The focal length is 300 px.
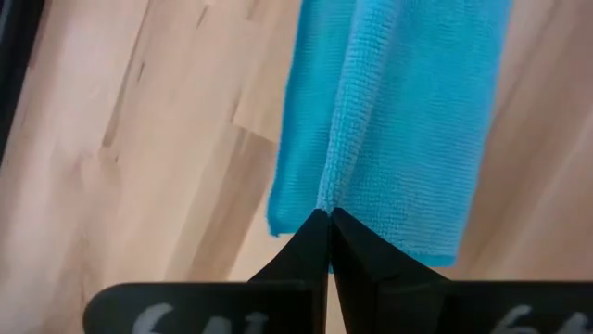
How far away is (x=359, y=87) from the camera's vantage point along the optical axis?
5.10 inches

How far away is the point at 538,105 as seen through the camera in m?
0.142

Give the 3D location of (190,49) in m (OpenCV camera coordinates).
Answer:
(-0.072, -0.080, 0.197)

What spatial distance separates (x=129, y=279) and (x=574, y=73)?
0.294 metres

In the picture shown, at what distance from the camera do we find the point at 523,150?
144 mm

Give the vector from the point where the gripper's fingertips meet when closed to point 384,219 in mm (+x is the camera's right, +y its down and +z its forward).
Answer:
(29, 3, 28)

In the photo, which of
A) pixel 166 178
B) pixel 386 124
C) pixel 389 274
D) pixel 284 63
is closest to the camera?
pixel 389 274

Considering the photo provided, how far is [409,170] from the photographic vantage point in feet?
0.463

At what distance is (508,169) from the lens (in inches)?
5.77

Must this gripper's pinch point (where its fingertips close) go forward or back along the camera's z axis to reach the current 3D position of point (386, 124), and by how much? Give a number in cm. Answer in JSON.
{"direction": "forward", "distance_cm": 3.1}

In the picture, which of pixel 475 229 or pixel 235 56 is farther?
pixel 235 56

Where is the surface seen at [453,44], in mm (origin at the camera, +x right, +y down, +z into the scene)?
(75, -61, 145)

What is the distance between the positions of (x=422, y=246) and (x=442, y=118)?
62mm

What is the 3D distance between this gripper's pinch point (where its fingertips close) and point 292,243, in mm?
35

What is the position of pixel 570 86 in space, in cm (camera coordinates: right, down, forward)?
(12.6, -3.9, 13.8)

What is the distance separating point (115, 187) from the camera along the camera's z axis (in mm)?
220

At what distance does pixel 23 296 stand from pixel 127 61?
22.1 cm

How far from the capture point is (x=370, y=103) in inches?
5.20

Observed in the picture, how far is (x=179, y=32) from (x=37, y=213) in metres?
0.192

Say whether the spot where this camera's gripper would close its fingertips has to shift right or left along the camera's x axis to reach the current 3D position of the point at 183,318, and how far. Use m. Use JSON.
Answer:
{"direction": "left", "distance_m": 0.024}

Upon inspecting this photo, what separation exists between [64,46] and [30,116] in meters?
0.066

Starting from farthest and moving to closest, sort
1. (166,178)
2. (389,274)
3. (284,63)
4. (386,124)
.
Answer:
(166,178)
(284,63)
(386,124)
(389,274)

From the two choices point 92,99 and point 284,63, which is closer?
point 284,63

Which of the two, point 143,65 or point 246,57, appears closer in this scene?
point 246,57

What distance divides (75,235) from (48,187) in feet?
0.151

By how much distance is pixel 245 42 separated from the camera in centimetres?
18.5

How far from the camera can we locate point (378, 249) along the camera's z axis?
0.239ft
